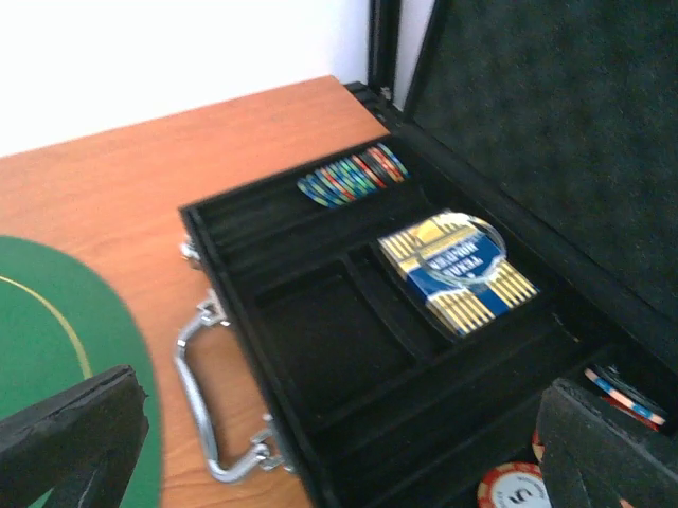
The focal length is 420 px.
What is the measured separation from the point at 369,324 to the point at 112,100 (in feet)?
1.23

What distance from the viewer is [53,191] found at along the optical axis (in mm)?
393

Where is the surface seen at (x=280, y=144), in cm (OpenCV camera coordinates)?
(-6.2, -11.4, 43.3)

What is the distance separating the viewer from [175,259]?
1.083 ft

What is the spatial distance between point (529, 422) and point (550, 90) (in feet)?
0.66

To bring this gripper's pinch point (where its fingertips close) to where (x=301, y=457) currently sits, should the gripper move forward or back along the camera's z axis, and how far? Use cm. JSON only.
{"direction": "forward", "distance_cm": 9.9}

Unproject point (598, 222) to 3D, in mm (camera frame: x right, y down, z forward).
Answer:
(160, -19, 254)

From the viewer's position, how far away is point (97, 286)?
312mm

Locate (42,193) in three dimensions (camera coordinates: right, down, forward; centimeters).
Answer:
(-28.3, -5.7, 39.1)

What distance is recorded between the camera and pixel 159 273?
321 millimetres

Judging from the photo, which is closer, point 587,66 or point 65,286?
point 587,66

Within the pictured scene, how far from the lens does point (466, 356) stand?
0.804ft

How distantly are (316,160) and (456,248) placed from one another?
0.14 m

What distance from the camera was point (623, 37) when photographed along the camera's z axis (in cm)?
21.8

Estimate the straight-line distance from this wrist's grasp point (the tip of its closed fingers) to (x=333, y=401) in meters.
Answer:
0.15

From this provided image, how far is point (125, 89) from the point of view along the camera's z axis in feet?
1.44

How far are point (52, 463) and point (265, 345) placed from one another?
0.18 meters

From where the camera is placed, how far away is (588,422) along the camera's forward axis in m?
0.08

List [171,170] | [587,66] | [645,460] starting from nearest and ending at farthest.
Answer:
[645,460] < [587,66] < [171,170]

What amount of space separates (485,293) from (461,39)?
0.19 m

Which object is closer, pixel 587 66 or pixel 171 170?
pixel 587 66

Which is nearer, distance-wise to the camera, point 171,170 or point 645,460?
point 645,460

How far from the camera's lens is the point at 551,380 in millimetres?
237

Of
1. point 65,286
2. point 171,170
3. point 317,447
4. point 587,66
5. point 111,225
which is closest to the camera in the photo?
point 317,447

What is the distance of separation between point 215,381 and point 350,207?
160 millimetres

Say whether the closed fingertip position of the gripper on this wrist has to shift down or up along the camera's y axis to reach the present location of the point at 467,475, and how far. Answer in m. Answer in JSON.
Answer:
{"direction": "down", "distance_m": 0.076}

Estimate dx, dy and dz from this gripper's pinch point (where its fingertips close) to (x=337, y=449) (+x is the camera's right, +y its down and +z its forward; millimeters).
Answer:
(-2, 68, 119)
